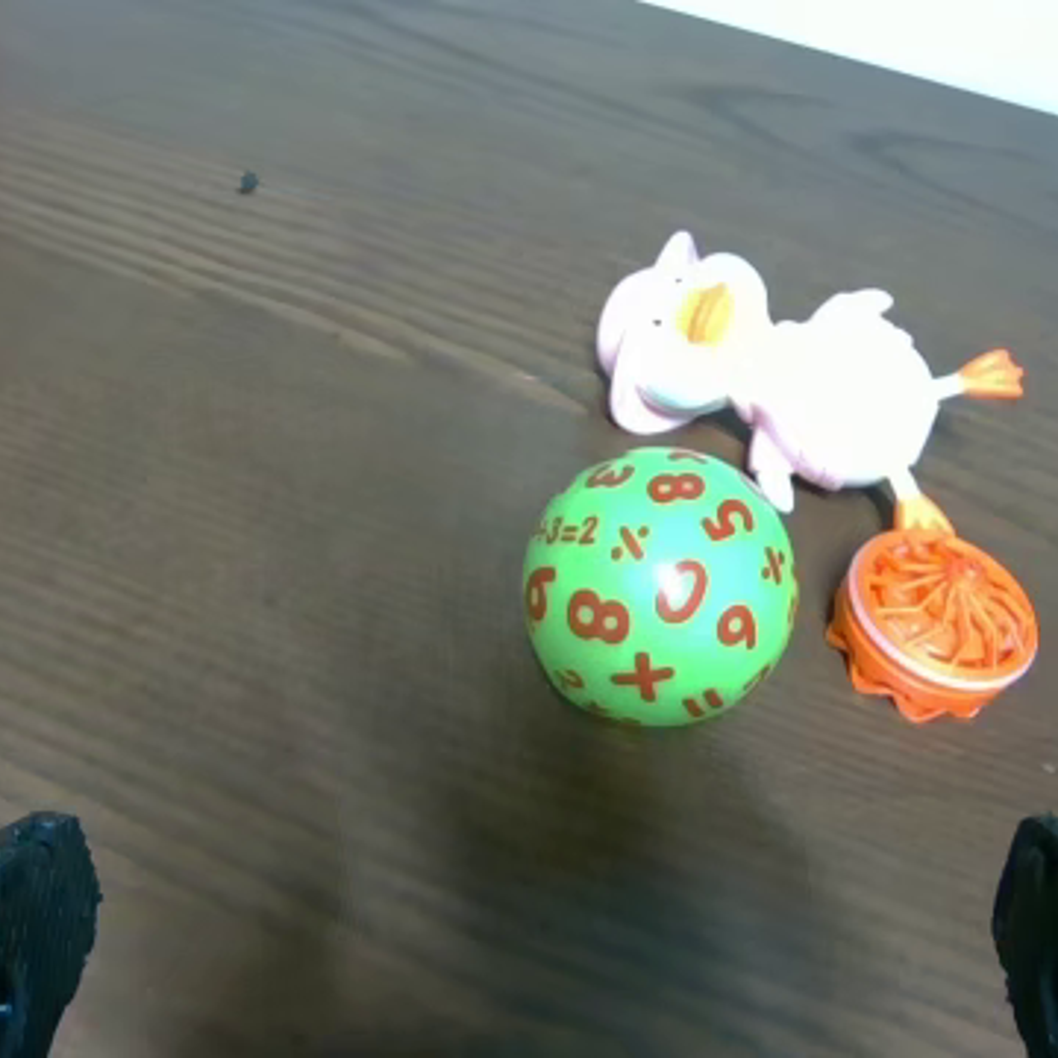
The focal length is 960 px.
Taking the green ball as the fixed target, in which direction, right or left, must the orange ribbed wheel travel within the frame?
Left
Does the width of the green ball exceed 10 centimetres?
No
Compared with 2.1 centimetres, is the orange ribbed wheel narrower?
No
